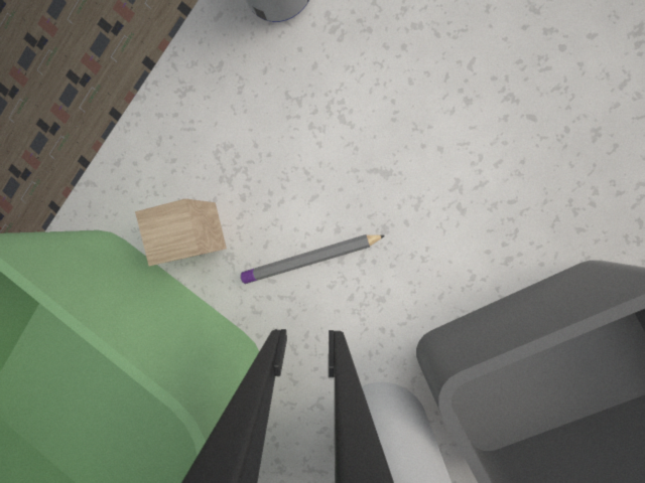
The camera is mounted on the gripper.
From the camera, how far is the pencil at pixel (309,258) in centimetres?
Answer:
19.6 cm.
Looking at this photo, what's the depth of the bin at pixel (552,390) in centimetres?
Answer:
18.9 cm.
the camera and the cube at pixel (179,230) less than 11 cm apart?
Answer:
No.
